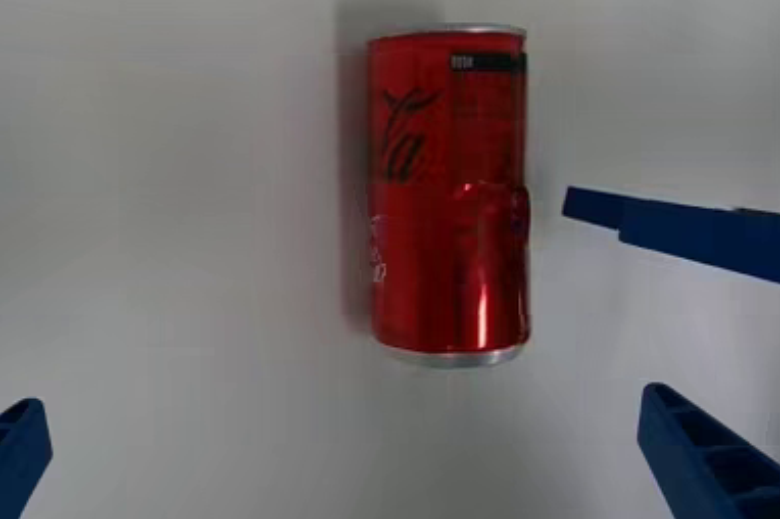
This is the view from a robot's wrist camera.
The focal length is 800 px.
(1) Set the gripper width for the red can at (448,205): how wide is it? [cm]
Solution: Approximately 5.0 centimetres
